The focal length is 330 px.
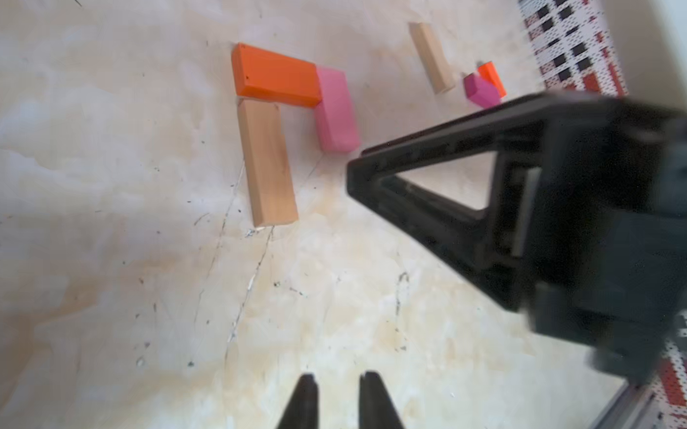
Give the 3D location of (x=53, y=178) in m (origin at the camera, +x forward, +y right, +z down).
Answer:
(0.147, -0.132, -0.015)

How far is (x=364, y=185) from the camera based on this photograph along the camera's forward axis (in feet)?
0.464

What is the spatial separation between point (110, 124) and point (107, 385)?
0.116 meters

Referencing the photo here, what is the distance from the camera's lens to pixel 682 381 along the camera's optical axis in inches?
21.13

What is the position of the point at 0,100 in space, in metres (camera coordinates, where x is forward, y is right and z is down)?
(0.141, -0.152, -0.048)

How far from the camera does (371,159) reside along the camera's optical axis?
0.137 metres

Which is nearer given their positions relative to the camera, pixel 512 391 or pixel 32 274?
pixel 32 274

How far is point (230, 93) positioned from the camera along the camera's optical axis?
8.41 inches

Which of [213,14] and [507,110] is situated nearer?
[507,110]

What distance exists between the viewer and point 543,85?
25.37 inches

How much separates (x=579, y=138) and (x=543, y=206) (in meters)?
0.020

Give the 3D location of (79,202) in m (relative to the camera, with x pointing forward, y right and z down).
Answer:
(0.151, -0.123, -0.006)

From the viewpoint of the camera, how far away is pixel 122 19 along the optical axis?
0.594 ft

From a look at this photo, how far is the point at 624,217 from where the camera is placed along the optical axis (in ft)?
0.250

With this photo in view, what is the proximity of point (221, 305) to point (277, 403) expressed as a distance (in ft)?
0.197

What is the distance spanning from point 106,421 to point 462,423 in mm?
249

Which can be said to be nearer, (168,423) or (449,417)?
(168,423)

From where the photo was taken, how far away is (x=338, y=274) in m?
0.233

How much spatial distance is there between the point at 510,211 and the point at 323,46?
0.227 metres

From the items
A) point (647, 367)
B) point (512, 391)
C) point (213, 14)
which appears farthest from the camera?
point (512, 391)

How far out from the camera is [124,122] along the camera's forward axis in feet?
0.558

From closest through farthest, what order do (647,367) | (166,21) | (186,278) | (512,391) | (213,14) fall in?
(647,367) < (186,278) < (166,21) < (213,14) < (512,391)

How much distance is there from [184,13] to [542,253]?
234 mm
